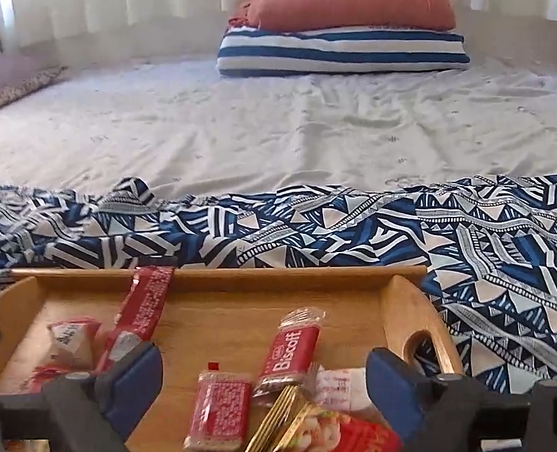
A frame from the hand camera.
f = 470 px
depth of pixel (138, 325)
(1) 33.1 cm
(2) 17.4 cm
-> (1)
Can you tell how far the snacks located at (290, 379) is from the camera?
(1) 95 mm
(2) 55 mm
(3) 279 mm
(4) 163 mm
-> (3)
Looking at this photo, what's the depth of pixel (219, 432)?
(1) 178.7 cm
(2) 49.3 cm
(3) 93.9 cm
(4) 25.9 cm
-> (4)
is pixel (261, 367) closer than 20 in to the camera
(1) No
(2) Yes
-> (2)
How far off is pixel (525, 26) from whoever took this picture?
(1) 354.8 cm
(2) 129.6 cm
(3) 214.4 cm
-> (2)
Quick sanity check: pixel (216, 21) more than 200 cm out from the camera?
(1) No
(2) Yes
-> (1)
